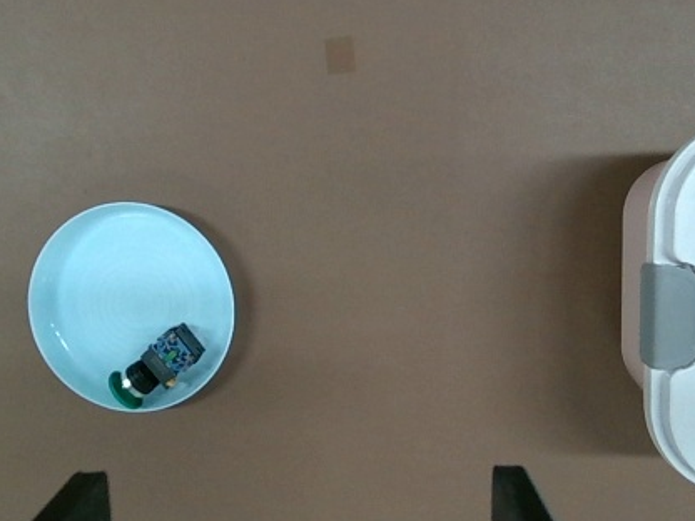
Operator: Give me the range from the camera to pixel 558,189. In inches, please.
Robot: 21 in
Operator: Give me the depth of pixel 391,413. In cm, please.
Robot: 57 cm
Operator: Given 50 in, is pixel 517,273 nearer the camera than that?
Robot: Yes
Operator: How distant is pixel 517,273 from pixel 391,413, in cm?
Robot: 16 cm
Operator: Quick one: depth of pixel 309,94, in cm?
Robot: 54 cm
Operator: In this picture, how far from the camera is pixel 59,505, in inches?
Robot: 5 in
